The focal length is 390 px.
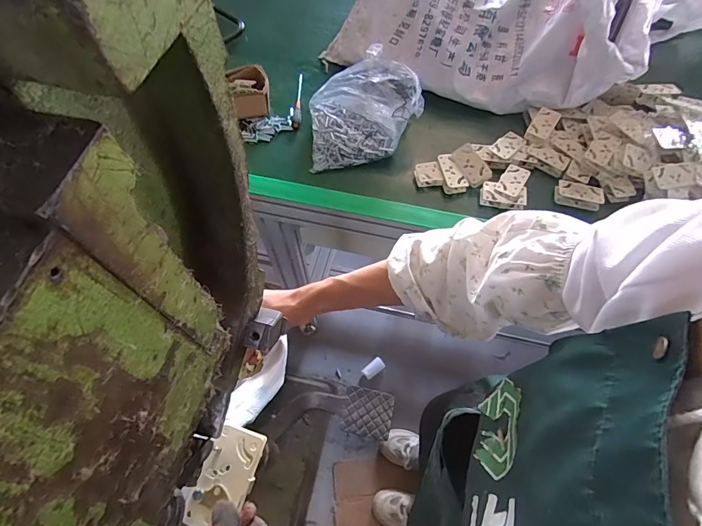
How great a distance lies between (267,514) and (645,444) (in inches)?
45.60

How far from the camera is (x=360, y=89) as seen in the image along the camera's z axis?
0.792 m

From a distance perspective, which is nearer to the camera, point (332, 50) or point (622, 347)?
point (622, 347)

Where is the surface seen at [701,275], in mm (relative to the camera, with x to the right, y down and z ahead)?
(178, 6, 196)

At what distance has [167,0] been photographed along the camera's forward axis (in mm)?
102

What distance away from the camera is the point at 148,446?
0.455 ft

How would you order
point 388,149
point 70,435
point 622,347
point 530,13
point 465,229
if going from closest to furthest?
point 70,435
point 622,347
point 465,229
point 388,149
point 530,13

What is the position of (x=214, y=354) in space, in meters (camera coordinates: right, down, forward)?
(-0.064, 0.043, 0.183)

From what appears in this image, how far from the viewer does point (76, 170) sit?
0.087 m

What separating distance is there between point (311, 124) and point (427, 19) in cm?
32.8

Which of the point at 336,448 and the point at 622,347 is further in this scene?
the point at 336,448

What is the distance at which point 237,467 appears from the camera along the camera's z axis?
1.074 ft

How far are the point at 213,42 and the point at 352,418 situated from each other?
1.187 m

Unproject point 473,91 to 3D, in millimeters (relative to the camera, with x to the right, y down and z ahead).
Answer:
(259, -362, 817)

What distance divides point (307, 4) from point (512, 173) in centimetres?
81.8

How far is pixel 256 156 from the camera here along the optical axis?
2.592ft

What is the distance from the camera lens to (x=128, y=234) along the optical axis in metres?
0.108

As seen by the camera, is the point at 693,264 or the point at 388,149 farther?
the point at 388,149

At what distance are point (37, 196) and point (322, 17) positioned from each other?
3.791 feet

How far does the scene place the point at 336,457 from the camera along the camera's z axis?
1.251 metres

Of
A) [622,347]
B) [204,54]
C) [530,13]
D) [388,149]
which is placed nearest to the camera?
[204,54]

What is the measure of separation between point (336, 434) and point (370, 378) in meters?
0.218

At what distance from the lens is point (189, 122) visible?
15.5 cm
